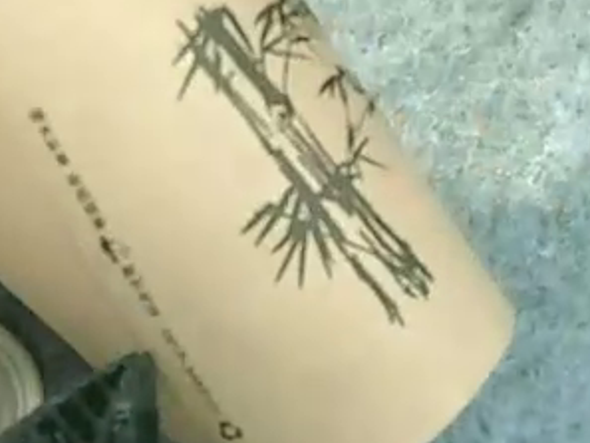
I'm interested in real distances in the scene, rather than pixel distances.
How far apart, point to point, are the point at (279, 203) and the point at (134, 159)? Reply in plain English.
Looks like 1.9 centimetres.
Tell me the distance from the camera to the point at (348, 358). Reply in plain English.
The point at (348, 358) sits about 11.4 centimetres away.
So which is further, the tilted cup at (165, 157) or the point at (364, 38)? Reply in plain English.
Farther: the point at (364, 38)
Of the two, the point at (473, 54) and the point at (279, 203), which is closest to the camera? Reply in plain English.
That's the point at (279, 203).
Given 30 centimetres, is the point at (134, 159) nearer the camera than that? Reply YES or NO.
YES.
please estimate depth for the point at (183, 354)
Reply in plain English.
That's 11.6 centimetres.
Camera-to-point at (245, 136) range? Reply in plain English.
It's roughly 11.0 centimetres from the lens.
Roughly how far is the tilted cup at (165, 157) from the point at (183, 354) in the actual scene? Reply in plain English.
They're about 2.6 centimetres apart.
